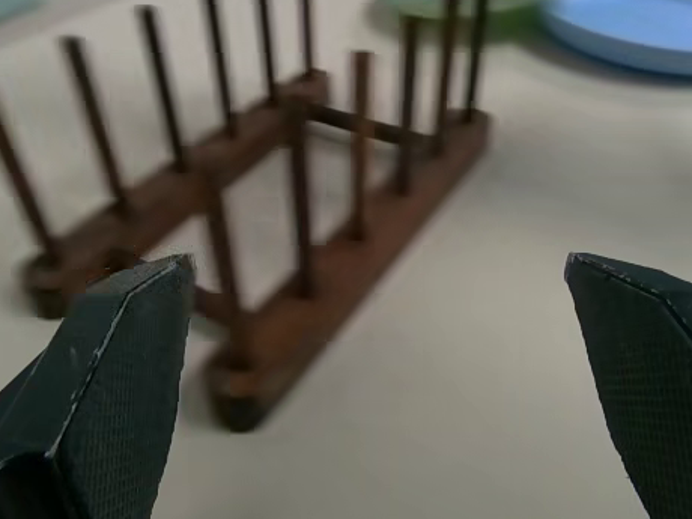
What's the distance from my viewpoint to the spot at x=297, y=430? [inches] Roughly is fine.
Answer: 8 in
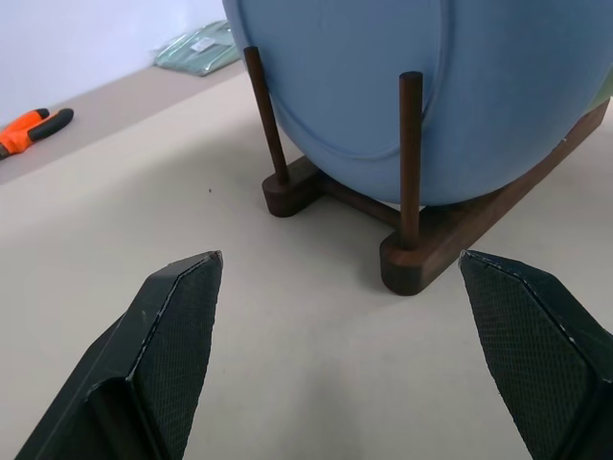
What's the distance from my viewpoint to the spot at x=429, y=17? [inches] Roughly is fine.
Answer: 5 in
